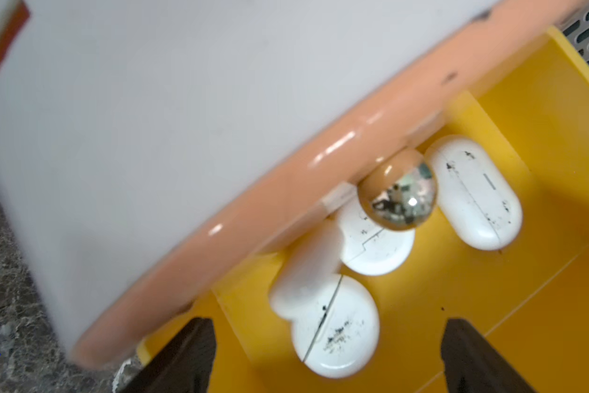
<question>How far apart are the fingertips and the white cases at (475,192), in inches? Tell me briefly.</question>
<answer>The fingertips are 4.7 inches from the white cases at (475,192).</answer>
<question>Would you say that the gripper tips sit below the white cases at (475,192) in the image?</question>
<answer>Yes.</answer>
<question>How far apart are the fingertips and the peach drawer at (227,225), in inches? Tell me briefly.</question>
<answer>The fingertips are 2.4 inches from the peach drawer at (227,225).</answer>
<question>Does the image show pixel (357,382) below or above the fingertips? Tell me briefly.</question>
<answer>In the image, pixel (357,382) is below the fingertips.</answer>
